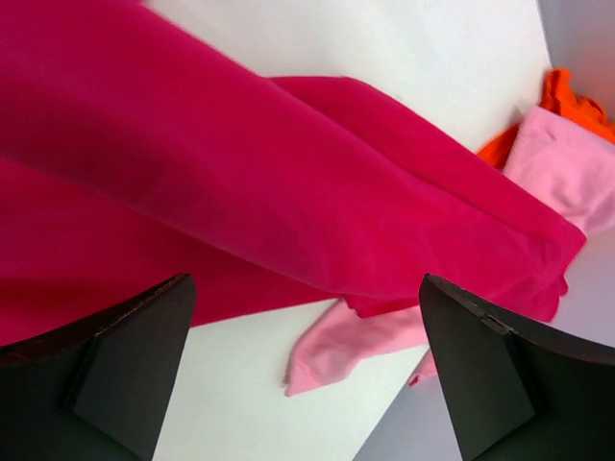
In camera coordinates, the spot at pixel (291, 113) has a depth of 21.4 cm.
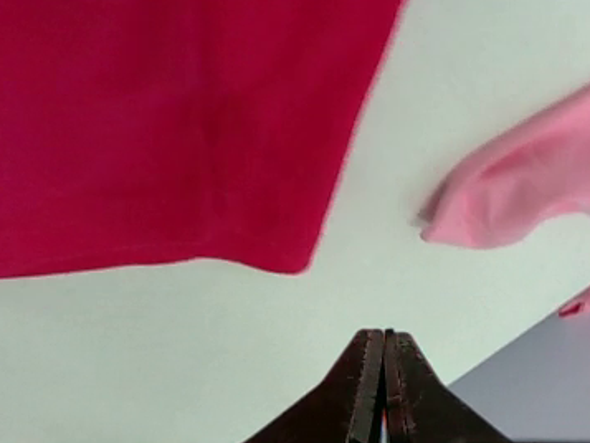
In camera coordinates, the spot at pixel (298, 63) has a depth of 22.6 cm.
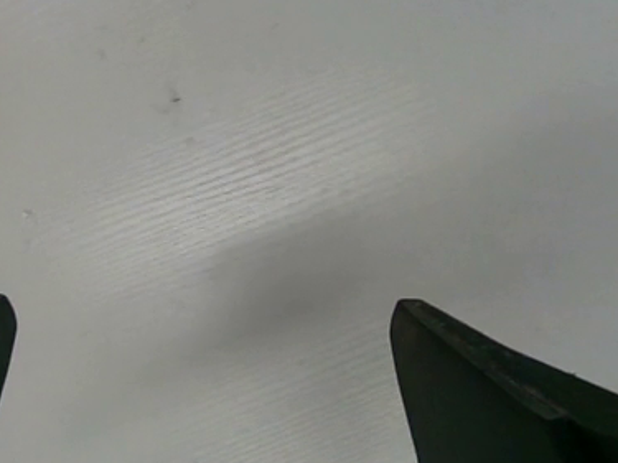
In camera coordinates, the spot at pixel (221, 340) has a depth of 31.9 cm.
